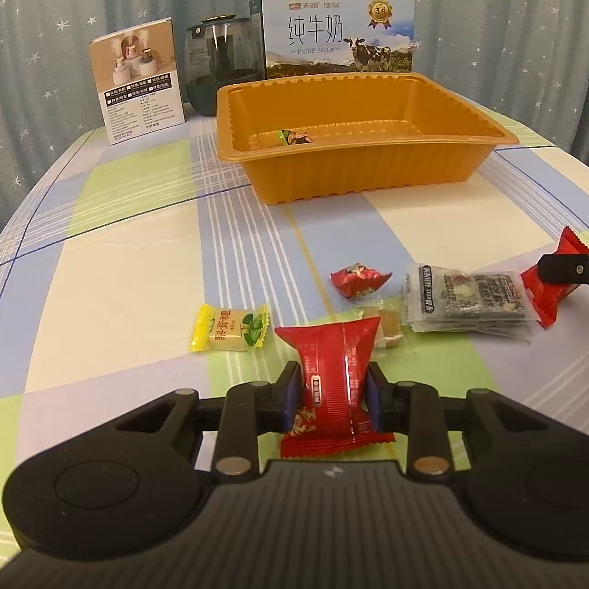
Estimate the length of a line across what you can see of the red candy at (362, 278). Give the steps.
Physical span ≈ 2.0 cm
Edge pixels: (356, 263), (368, 293)
Span in pixels = √((368 - 356)² + (293 - 263)²) = 32 px
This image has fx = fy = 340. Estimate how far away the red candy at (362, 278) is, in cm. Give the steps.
Depth = focal length · physical span / span in pixels = 340 · 2.0 / 32 = 21.2 cm
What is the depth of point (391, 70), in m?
0.520
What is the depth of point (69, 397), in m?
0.154
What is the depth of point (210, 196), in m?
0.298
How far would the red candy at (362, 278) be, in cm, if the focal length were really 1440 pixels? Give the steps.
Depth = focal length · physical span / span in pixels = 1440 · 2.0 / 32 = 90.0 cm
